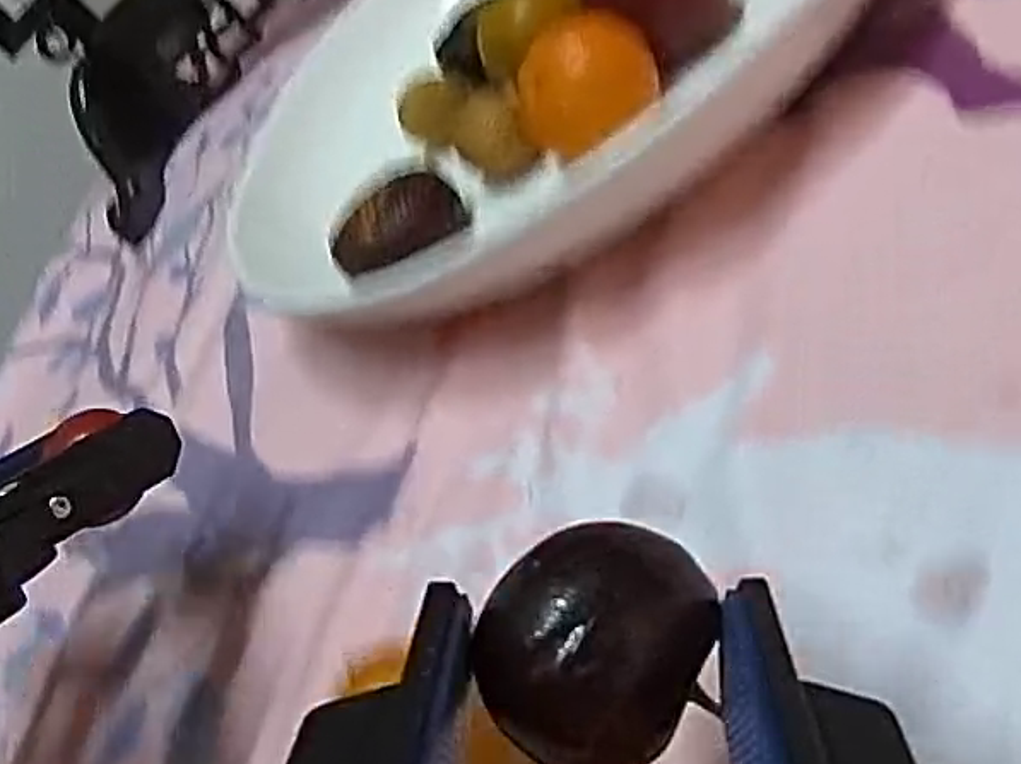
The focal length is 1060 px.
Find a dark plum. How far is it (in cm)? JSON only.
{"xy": [590, 674], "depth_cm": 11.2}
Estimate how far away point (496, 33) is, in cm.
29.6
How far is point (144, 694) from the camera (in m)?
0.270
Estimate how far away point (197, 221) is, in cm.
47.3
